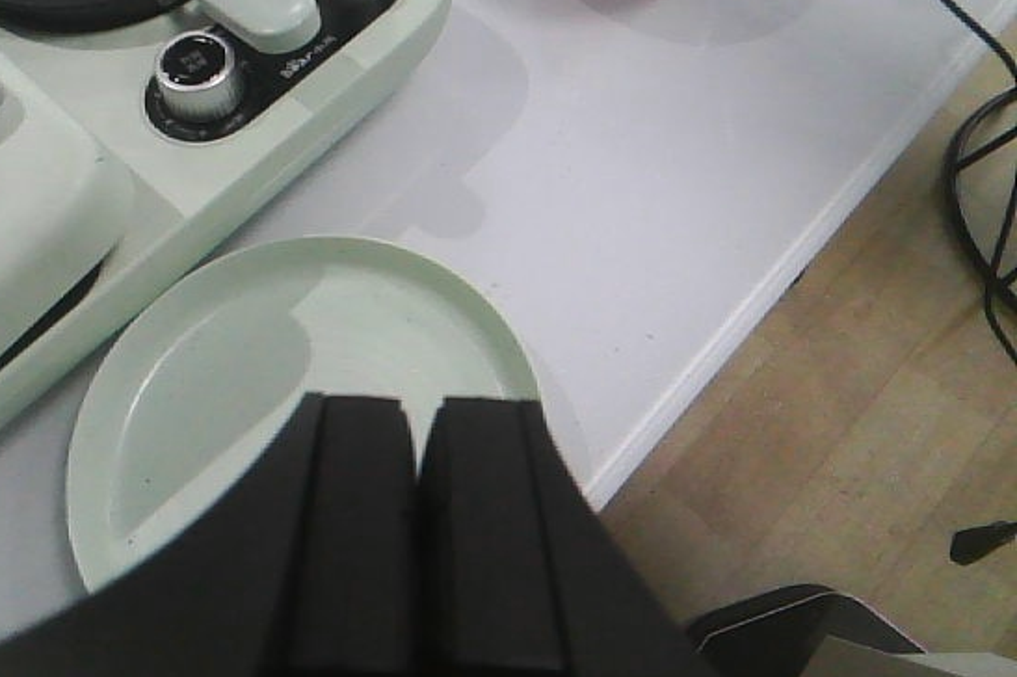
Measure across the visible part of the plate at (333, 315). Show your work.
Actual span ~ 17.2 cm
Opposite edges: (69, 460), (474, 290)
Apparent span = sqrt((474 - 69)**2 + (460 - 290)**2) = 439 px
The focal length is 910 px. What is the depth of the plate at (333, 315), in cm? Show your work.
Distance = focal length * actual span / apparent span = 910 * 17.2 / 439 = 35.7 cm
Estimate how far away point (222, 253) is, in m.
0.410
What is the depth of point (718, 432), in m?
1.209
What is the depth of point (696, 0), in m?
0.481
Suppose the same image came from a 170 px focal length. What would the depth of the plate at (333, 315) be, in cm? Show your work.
Distance = focal length * actual span / apparent span = 170 * 17.2 / 439 = 6.7 cm
